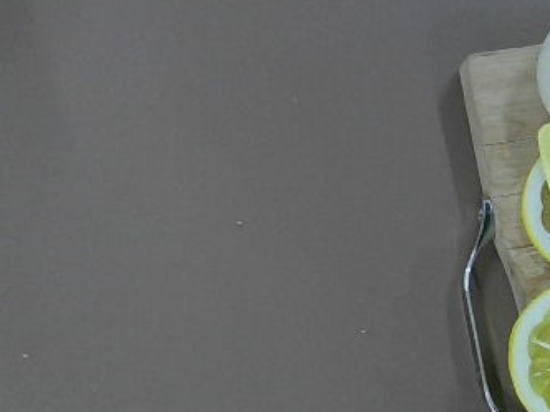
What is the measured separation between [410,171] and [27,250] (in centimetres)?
16.5

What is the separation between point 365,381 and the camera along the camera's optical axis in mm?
322

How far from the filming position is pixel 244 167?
33.5 centimetres

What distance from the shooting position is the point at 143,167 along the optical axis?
0.34 meters

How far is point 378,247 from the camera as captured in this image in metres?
0.33

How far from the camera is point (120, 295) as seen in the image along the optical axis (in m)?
0.33

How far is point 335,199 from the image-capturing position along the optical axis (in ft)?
1.09

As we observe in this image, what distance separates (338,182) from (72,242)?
0.12m

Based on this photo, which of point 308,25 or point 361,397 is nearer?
point 361,397

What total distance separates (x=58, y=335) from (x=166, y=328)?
0.144ft

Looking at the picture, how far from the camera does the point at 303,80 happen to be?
0.34 metres

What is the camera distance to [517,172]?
0.32 metres

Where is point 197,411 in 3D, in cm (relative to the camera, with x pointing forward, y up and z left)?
(32.2, -8.5, 3.1)

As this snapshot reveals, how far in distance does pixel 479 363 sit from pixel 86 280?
0.17m

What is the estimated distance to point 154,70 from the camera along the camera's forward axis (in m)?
0.34

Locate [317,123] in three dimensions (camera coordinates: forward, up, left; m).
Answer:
(0.337, 0.036, -0.019)

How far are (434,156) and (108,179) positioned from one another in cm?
14.1

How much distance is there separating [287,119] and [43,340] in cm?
13.7

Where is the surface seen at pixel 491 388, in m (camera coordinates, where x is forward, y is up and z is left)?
(0.320, -0.077, -0.091)
